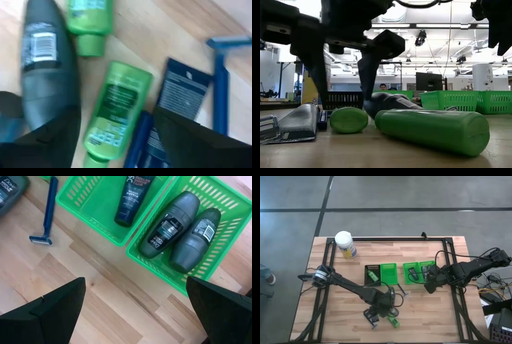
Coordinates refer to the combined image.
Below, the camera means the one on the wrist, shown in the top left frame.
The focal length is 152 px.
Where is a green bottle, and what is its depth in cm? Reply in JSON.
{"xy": [115, 112], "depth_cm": 12.0}
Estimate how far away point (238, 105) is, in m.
0.141
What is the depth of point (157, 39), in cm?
13.6
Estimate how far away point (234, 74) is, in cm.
13.8
